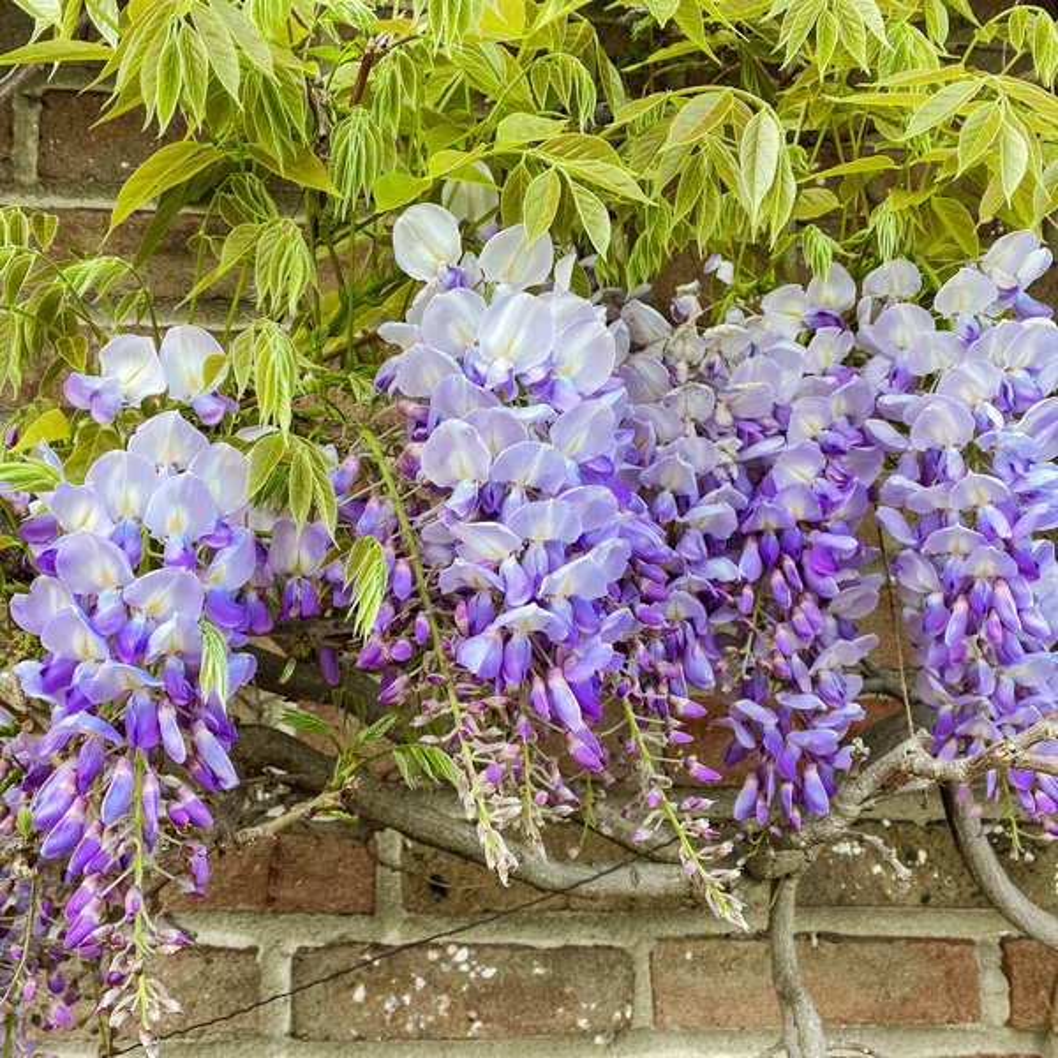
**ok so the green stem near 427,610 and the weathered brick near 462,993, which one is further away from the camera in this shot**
The weathered brick is the farther one.

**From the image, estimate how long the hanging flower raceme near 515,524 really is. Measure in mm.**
It comes to about 293 millimetres.

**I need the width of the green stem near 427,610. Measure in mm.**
3 millimetres

